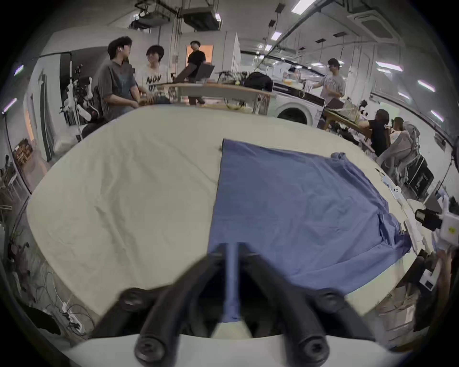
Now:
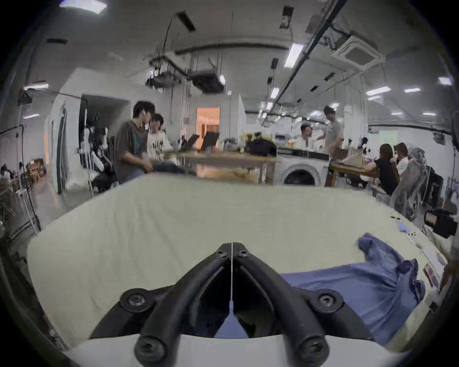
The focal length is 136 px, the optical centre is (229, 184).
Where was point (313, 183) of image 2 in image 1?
[305, 122]
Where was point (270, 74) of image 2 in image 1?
[274, 17]
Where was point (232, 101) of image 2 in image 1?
[227, 40]
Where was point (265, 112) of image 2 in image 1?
[263, 55]
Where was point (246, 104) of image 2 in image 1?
[242, 44]
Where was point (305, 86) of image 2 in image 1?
[311, 36]
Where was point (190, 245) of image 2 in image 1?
[195, 146]
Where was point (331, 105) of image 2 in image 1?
[336, 59]
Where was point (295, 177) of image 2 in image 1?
[288, 114]
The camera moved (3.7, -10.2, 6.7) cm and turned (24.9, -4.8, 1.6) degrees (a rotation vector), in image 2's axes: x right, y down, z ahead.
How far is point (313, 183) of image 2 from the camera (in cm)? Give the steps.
In image 1: (305, 122)
Lens distortion: too large to triangulate
Depth by eye ≈ 125.0 cm
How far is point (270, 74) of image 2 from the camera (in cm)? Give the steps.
In image 1: (274, 17)
Lens distortion: too large to triangulate
Depth by eye ≈ 564.8 cm
